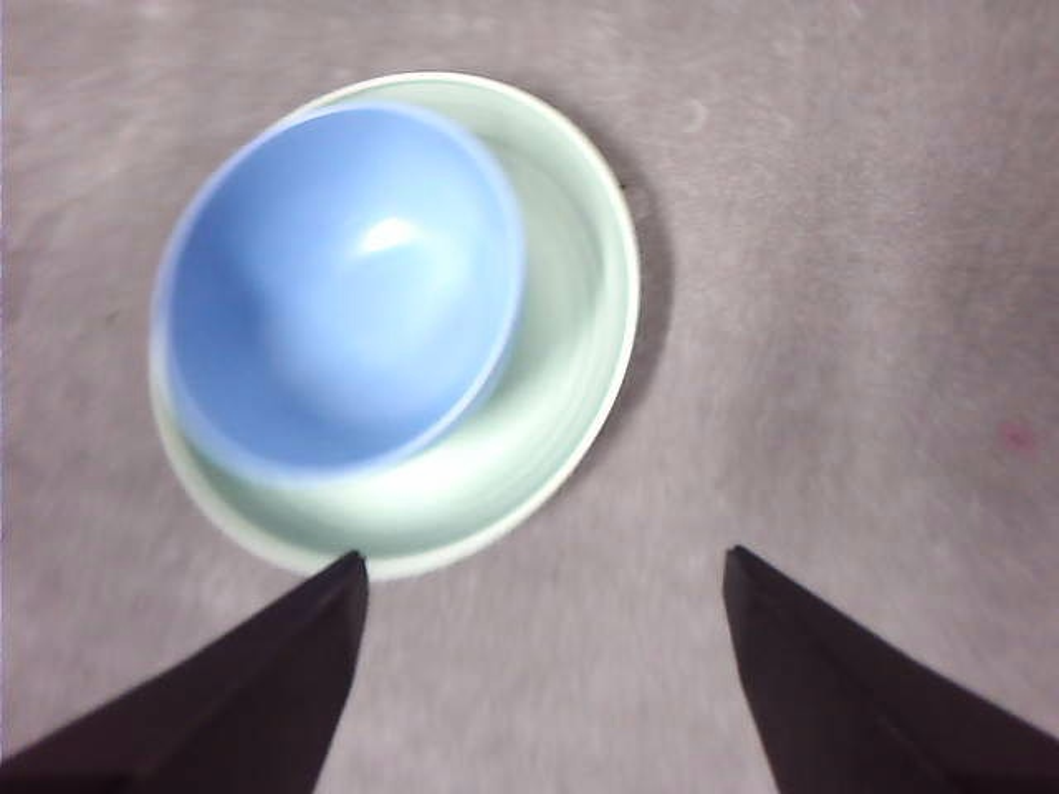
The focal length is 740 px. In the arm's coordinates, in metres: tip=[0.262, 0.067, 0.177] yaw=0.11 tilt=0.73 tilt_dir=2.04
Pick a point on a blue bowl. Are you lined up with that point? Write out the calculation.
Blue bowl: pixel (333, 290)
Going straight down, the gripper lands at: (672, 603)
Error right in the image ≈ -0.139 m
Error up in the image ≈ 0.131 m
Image right, in the arm's axes = (cos(yaw), sin(yaw)) = (cos(0.11), sin(0.11)) = (0.994, 0.110)
Image up, in the arm's axes = (-sin(yaw), cos(yaw)) = (-0.110, 0.994)
Move = error right × image right + error up × image up = -0.139 × (0.994, 0.110) + 0.131 × (-0.110, 0.994) = (-0.153, 0.115) m
Goal = tip + move = (0.262, 0.067) + (-0.153, 0.115) = (0.109, 0.182) m
Distance to move = √((-0.153)² + 0.115²) = 0.191 m
Lined up (within 0.02 m)? 0.191 ≥ 0.02, so no
